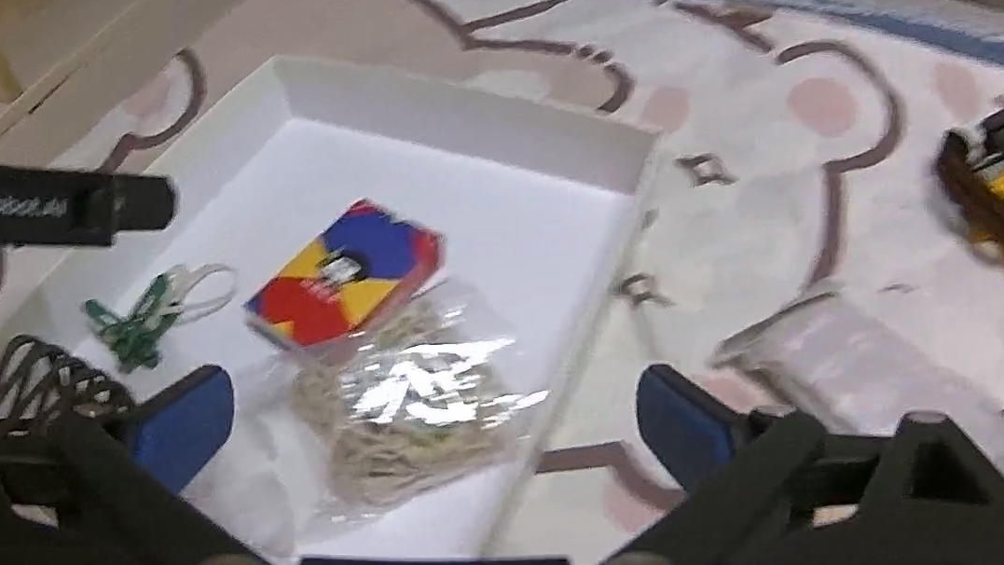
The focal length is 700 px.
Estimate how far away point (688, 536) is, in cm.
6.1
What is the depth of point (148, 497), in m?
0.066
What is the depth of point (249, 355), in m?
0.345
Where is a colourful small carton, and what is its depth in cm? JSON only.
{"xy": [371, 259], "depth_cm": 35.5}
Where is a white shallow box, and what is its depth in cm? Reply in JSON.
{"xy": [537, 196], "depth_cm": 39.8}
